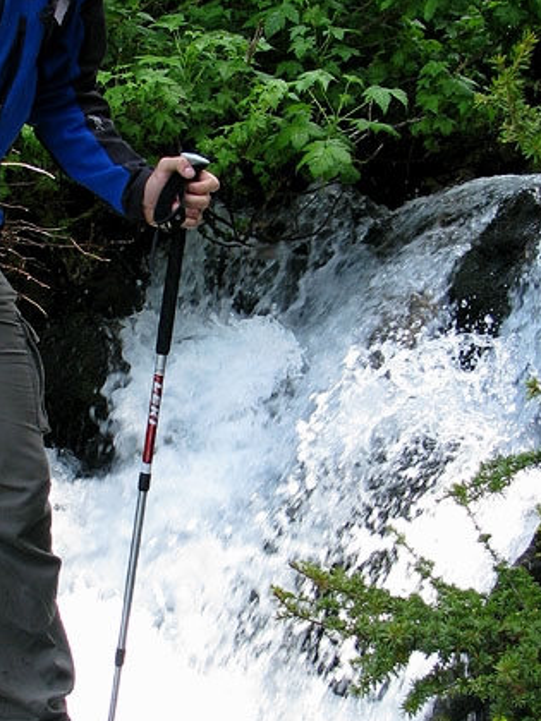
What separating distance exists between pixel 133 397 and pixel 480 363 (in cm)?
214

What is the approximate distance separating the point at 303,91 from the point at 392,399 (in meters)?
1.93

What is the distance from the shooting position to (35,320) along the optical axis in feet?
29.3

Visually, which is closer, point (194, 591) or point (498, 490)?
point (498, 490)

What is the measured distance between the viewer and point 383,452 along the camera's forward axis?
25.3 feet

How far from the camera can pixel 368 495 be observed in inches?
299

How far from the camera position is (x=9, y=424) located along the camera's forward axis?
4154 millimetres

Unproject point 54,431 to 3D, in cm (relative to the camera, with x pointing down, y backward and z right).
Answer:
(44, -874, -133)

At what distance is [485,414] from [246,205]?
7.96 ft

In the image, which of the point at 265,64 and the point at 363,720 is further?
the point at 265,64

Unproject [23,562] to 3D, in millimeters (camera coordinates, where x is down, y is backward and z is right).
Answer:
(587, -4131, -719)

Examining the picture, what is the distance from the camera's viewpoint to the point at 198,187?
4462 mm

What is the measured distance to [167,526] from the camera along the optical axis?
27.2 feet

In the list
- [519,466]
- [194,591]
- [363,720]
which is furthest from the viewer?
[194,591]

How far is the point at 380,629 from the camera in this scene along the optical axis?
379 centimetres

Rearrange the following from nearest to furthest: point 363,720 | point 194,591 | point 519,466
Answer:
point 519,466
point 363,720
point 194,591

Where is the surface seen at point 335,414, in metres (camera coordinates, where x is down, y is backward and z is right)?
(0.31, -8.17, 0.36)

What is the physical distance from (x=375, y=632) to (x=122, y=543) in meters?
4.62

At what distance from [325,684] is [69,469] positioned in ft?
8.01

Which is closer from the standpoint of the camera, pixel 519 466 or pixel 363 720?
pixel 519 466

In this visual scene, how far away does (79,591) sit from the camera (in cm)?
813

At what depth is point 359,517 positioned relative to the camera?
7516 millimetres

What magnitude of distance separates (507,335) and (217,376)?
1.82 metres
